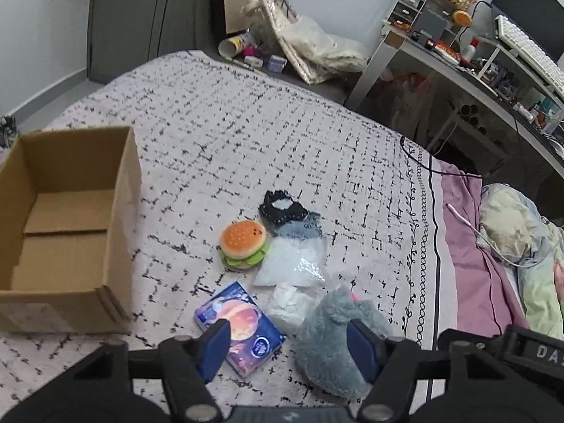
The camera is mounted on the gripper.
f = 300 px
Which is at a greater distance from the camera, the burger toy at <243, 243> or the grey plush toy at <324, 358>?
the burger toy
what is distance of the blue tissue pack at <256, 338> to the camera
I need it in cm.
25.8 cm
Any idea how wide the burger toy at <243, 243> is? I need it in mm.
50 mm
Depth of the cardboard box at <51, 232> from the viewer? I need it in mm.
268 mm
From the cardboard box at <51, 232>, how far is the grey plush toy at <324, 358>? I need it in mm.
325 mm
